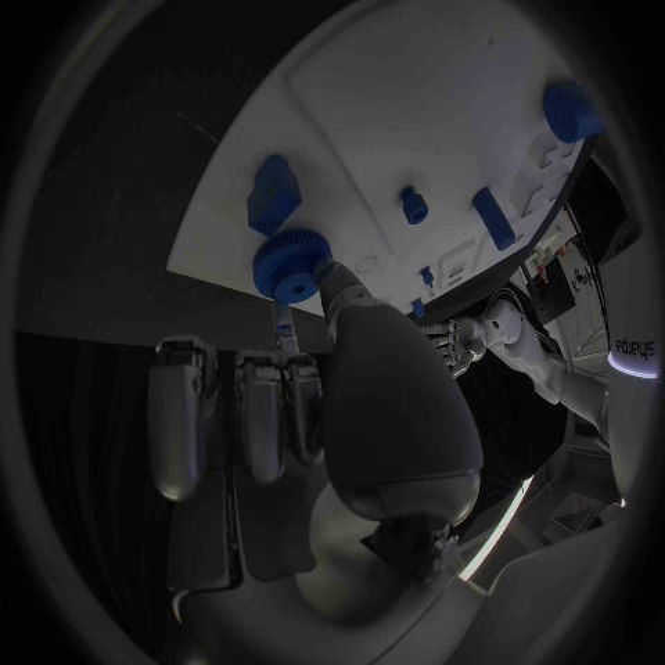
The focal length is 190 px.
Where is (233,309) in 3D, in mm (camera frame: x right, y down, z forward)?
(-100, -19, 178)

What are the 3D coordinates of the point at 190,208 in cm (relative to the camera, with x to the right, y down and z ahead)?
(-7.4, -5.3, 7.3)

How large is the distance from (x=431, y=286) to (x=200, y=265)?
24.5 cm

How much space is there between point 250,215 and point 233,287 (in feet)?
0.270

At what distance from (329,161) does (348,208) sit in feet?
0.112

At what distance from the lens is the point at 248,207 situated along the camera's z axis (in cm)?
7.2

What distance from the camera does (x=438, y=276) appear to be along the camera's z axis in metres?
0.246

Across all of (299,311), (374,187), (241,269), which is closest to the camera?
(374,187)

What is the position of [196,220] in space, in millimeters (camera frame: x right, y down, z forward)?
(-75, -50, 81)

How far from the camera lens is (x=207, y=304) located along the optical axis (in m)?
0.154

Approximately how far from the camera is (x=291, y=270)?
0.124 metres

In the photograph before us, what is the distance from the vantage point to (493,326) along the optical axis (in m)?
0.322

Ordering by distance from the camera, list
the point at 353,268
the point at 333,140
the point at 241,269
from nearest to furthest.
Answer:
1. the point at 333,140
2. the point at 241,269
3. the point at 353,268

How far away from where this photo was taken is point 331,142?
61 mm

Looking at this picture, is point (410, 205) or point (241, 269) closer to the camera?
point (410, 205)

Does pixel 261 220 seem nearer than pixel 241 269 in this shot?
Yes

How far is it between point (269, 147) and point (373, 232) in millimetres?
95

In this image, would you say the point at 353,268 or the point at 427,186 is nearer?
the point at 427,186

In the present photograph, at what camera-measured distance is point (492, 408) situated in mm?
818

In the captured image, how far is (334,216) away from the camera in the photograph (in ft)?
0.375

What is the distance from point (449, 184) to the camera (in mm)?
89

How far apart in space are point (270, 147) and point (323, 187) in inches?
1.42
